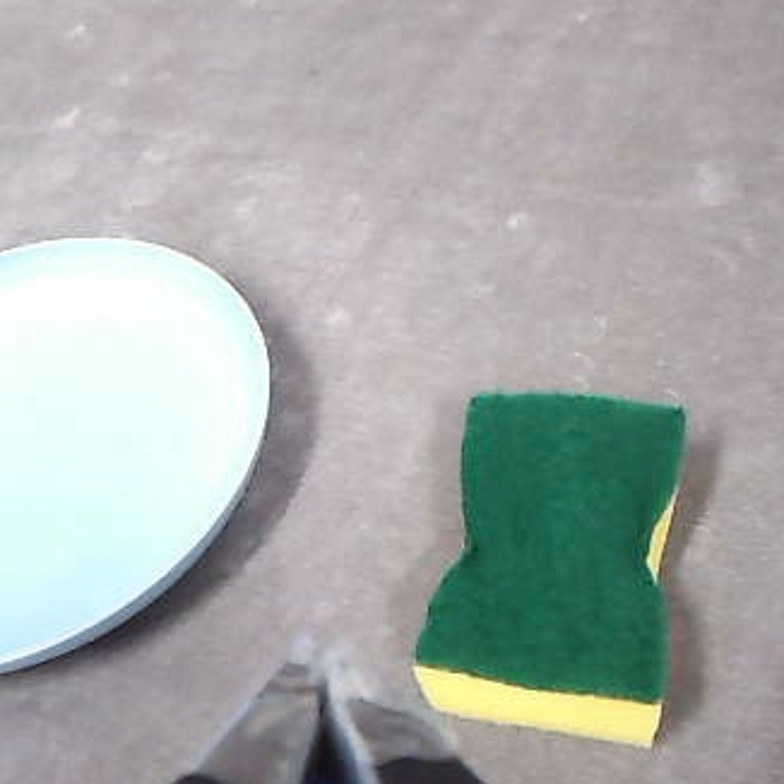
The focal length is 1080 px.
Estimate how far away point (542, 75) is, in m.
0.50
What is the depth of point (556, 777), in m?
0.31
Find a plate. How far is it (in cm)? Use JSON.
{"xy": [25, 446], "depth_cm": 42.1}
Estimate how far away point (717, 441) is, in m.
0.36
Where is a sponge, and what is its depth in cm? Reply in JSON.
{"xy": [549, 621], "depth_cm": 29.0}
